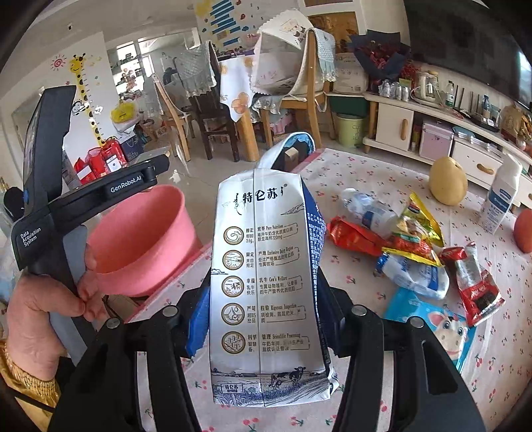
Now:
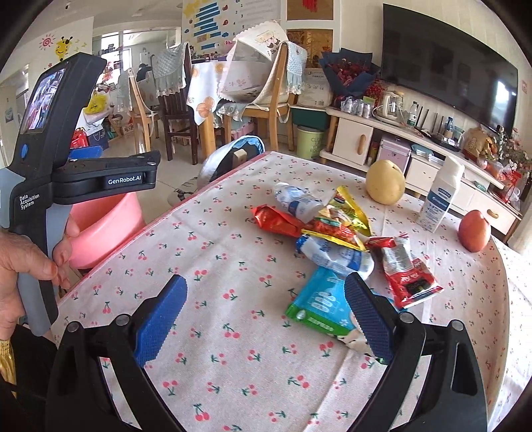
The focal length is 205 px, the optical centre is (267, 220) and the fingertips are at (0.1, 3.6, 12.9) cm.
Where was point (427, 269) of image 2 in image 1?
[492, 279]
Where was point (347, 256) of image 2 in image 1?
[427, 275]
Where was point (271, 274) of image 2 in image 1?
[352, 297]
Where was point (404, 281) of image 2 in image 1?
[474, 296]
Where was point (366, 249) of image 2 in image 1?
[441, 263]
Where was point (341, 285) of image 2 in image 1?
[424, 309]
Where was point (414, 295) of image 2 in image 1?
[482, 311]
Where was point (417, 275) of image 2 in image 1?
[485, 288]
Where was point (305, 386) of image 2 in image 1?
[383, 409]
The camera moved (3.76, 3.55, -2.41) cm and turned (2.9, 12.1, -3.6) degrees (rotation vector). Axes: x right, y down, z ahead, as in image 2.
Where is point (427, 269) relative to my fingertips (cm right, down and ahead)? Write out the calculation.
Same point in image 1: (492, 279)
Lens distortion: too large to triangulate
Estimated depth ≈ 19.2 cm
Right of the camera ≈ 19.8 cm
Down from the camera ≈ 6.1 cm
From the fingertips = (right, down, depth) - fingertips = (19.8, 6.1, 19.2) - (0.1, 3.6, 12.9) = (19.7, 2.5, 6.3) cm
Between the fingers? no
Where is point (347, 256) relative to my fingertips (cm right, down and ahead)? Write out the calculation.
Same point in image 1: (427, 275)
Lens distortion: too large to triangulate
Estimated depth ≈ 21.4 cm
Right of the camera ≈ 9.0 cm
Down from the camera ≈ 4.1 cm
From the fingertips = (right, down, depth) - fingertips = (9.0, 4.1, 21.4) - (0.1, 3.6, 12.9) = (8.9, 0.5, 8.5) cm
Between the fingers? no
